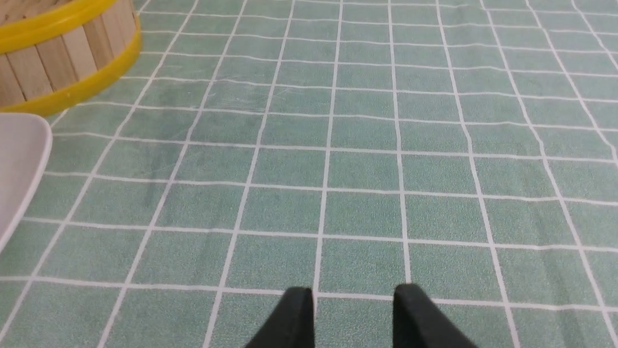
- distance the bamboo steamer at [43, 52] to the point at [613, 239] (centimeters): 38
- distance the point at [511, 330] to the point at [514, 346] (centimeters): 1
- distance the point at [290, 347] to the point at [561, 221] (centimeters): 26
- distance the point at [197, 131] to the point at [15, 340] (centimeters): 18
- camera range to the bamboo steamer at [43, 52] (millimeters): 364
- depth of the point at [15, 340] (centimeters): 25
